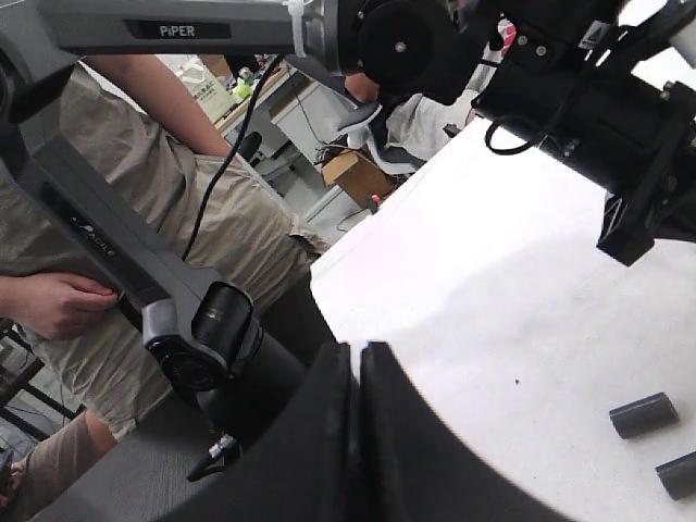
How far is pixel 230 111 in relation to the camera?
2.902 m

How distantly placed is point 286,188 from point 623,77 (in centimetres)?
363.9

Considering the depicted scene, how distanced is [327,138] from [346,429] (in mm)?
2894

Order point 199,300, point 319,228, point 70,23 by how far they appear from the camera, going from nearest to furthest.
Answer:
point 70,23, point 199,300, point 319,228

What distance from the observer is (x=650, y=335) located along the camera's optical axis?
1.169ft

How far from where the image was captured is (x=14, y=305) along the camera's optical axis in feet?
2.245

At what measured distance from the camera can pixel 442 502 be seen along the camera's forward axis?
0.206 ft

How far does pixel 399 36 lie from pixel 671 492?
0.921 ft

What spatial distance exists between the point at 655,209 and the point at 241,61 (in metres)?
3.138

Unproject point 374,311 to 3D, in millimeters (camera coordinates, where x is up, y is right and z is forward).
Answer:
(-83, 23, 593)

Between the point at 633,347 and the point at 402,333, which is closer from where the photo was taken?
the point at 633,347

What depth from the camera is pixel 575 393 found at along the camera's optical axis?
1.193ft

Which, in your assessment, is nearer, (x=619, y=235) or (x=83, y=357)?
(x=619, y=235)

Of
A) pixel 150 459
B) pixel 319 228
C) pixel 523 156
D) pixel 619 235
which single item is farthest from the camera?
pixel 319 228

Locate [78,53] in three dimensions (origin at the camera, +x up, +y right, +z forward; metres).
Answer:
(0.121, -0.182, 0.356)

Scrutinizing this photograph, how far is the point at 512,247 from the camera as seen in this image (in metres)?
0.513

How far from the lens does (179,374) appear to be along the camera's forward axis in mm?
487

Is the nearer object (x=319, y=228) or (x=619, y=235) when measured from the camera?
(x=619, y=235)

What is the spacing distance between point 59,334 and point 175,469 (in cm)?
23.6

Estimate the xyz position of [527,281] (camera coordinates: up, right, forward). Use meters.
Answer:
(-0.039, 0.152, 0.468)

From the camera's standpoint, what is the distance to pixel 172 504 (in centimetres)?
59.6

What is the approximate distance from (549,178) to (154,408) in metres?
0.646

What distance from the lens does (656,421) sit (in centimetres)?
31.1
